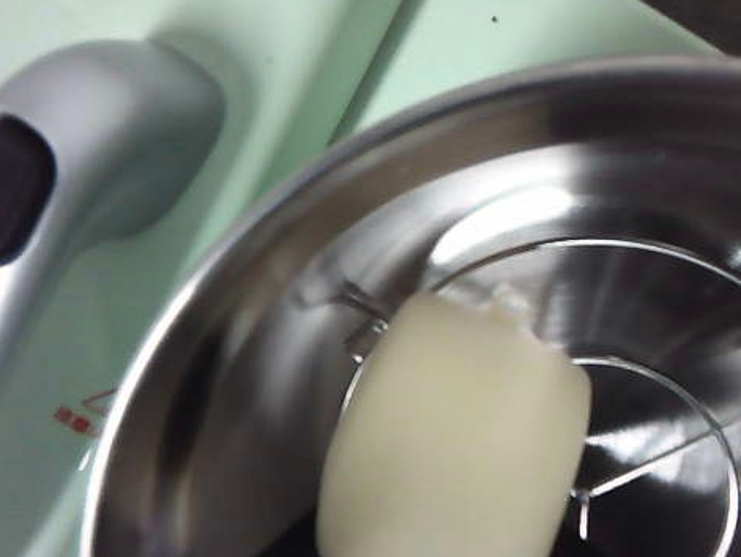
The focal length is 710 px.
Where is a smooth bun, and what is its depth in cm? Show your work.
Position in the image: (448, 518)
Edge pixels: (327, 458), (557, 531)
Size in pixels = sqrt((557 - 327)^2 + (531 - 458)^2) = 241 px
Real size ≈ 3.2 cm
Depth = focal length * real size / size in pixels = 710 * 3.2 / 241 = 9.4 cm
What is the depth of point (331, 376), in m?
0.149
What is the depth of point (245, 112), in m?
0.135
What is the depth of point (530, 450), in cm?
9.6
